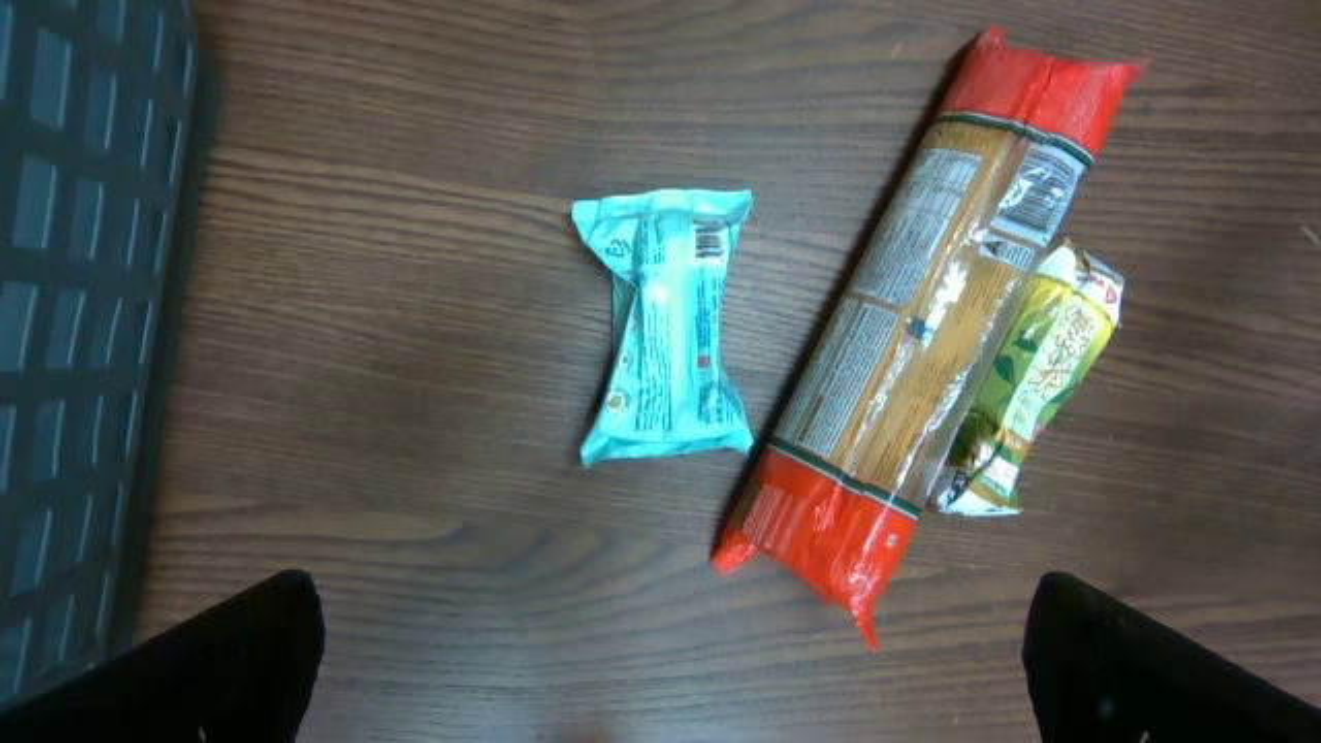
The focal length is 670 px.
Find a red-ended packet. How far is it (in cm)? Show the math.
Position in the image: (851, 461)
Edge pixels: (805, 579), (1044, 55)
Size in pixels = √((1044 - 805)² + (579 - 55)²) = 576 px
Actual size ≈ 26.5 cm
Depth = focal length × actual size / size in pixels = 670 × 26.5 / 576 = 30.8 cm
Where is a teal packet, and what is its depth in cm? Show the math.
Position in the image: (663, 234)
Edge pixels: (661, 190), (671, 454)
Size in pixels = √((671 - 661)² + (454 - 190)²) = 264 px
Actual size ≈ 12.4 cm
Depth = focal length × actual size / size in pixels = 670 × 12.4 / 264 = 31.5 cm
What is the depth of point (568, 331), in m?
0.330
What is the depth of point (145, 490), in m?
0.304
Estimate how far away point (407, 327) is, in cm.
32.1
